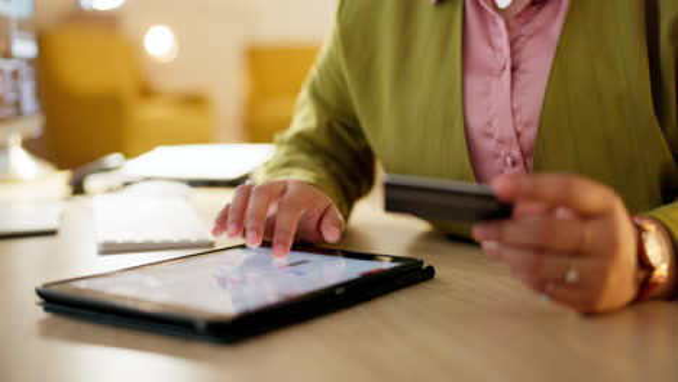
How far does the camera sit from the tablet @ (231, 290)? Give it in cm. 79.9 cm
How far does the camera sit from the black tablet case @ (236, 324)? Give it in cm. 73.7 cm
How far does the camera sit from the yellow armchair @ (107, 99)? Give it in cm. 458.1 cm
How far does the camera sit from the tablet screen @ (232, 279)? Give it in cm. 83.1 cm
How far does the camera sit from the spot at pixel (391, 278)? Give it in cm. 84.9 cm
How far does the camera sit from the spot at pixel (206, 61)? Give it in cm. 571.0 cm
